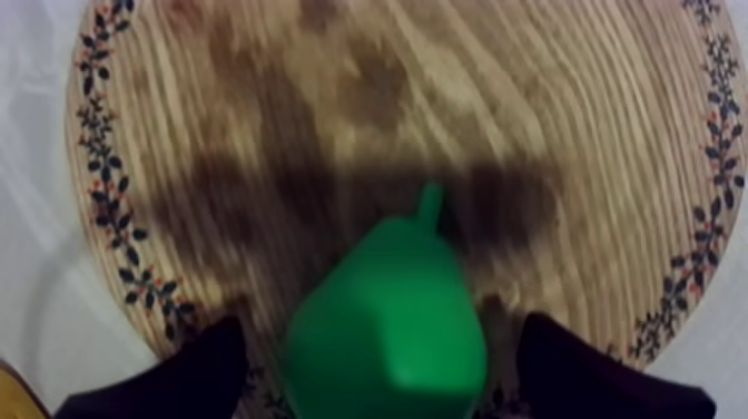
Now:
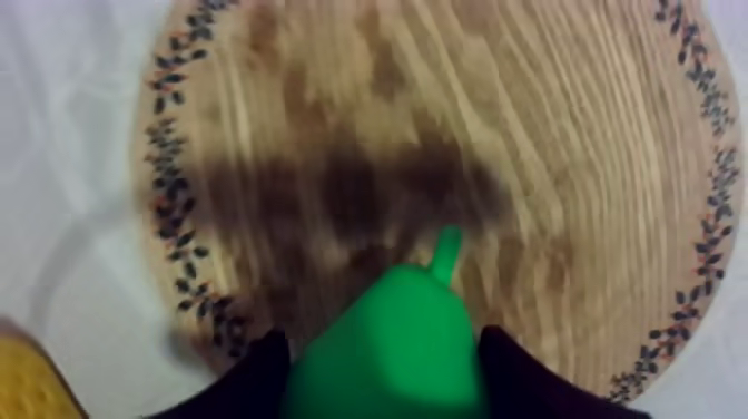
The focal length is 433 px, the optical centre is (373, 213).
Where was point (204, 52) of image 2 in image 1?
[127, 22]
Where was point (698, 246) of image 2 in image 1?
[708, 151]
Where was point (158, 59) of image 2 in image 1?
[85, 39]
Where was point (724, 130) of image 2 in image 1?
[710, 19]
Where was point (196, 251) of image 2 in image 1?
[135, 234]
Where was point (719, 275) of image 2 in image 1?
[739, 183]
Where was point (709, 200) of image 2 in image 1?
[710, 96]
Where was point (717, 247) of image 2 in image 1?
[730, 151]
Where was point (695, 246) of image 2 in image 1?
[704, 151]
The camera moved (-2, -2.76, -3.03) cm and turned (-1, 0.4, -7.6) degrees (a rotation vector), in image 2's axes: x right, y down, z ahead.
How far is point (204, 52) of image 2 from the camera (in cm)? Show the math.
Same point in image 1: (127, 22)
Lens distortion: too large to triangulate
Estimated depth ≈ 19.6 cm
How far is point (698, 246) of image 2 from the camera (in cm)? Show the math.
Same point in image 1: (708, 151)
Lens distortion: too large to triangulate
Estimated depth ≈ 18.0 cm
